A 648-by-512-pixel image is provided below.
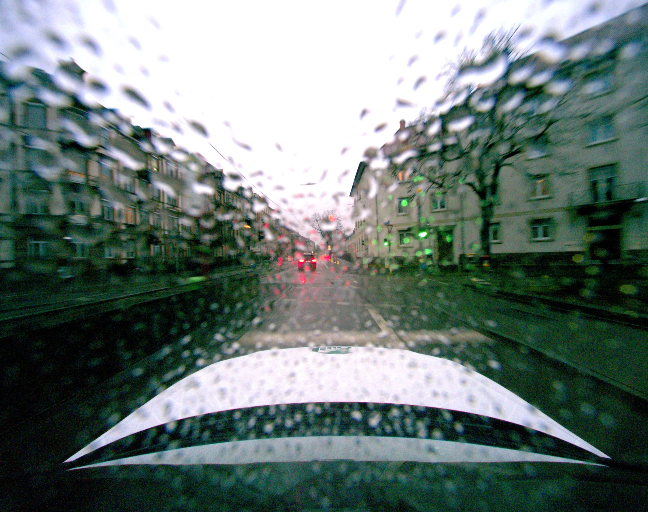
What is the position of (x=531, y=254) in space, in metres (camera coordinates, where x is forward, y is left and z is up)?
(17.98, -15.02, 0.04)

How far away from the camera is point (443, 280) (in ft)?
42.5

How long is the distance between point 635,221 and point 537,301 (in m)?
15.7

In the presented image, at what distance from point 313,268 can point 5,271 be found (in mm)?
25031

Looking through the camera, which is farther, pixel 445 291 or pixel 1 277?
pixel 1 277

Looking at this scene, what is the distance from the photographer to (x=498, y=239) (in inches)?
761

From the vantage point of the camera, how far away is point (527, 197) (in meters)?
18.1

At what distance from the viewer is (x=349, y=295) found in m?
9.40

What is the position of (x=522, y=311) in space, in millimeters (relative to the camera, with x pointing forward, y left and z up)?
(6038, -4825, -1399)

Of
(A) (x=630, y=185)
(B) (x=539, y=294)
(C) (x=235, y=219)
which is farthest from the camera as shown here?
(C) (x=235, y=219)

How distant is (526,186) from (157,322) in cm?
2340

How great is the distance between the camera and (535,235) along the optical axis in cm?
1804

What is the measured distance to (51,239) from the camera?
834 inches

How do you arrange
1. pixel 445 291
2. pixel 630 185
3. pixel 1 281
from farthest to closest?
pixel 1 281
pixel 630 185
pixel 445 291

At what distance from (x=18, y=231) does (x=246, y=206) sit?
4694 cm

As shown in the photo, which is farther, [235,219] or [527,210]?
[235,219]

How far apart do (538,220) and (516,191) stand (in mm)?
2595

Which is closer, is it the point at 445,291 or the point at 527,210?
the point at 445,291

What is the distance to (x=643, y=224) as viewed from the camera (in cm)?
1455

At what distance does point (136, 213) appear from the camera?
28.0 m

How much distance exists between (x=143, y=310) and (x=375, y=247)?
2171 centimetres

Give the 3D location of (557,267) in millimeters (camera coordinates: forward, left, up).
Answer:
(16089, -15196, -829)

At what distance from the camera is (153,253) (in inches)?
1202
